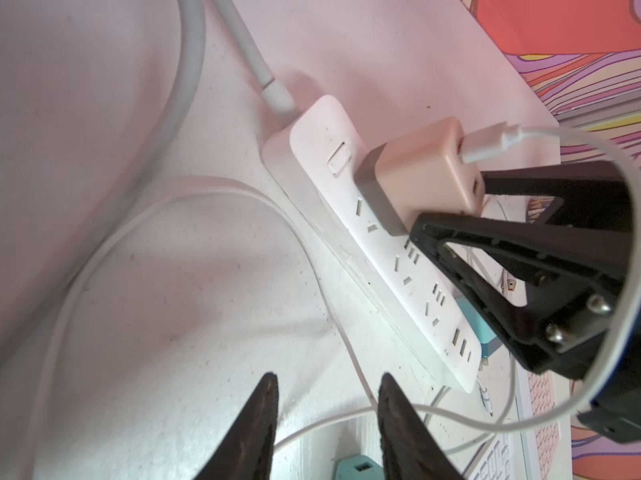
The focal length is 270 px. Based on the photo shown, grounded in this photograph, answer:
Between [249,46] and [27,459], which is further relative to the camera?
[249,46]

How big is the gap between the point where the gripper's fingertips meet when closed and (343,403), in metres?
0.074

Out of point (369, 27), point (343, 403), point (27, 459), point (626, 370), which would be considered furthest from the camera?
point (369, 27)

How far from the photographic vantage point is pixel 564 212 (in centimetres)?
13.4

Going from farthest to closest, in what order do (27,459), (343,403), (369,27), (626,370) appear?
(369,27) → (343,403) → (626,370) → (27,459)

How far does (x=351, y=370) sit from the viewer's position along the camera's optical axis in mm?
161

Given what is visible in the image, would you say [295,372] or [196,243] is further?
[295,372]

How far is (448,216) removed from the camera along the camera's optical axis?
0.123 meters

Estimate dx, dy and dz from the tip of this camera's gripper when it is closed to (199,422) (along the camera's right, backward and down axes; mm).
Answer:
(-51, -15, 20)

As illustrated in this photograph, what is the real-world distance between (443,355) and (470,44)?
0.971ft

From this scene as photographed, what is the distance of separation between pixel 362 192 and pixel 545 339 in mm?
104

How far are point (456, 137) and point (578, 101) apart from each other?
2.120 ft

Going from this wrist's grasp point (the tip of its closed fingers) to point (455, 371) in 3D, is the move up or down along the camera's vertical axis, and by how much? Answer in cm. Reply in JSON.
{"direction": "down", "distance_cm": 3.9}

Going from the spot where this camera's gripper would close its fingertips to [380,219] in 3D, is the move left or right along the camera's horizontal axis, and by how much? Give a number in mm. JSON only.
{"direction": "right", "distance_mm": 31}

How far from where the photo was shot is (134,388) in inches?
3.83

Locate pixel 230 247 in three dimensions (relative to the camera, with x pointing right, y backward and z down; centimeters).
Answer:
(-4.0, -11.9, 0.3)

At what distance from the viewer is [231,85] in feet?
0.397

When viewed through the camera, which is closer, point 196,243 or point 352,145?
point 196,243

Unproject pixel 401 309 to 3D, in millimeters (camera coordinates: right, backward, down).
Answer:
(49, -162, 39)

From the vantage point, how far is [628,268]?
91mm

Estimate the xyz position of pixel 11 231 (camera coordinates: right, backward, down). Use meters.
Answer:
(-0.091, -0.080, -0.002)

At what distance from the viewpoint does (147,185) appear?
3.98 inches

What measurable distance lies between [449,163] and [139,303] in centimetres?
12.9

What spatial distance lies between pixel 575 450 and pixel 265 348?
2.590 feet

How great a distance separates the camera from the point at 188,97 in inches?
4.33

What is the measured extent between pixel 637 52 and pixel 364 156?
0.571 m

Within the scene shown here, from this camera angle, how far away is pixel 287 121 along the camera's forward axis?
0.449ft
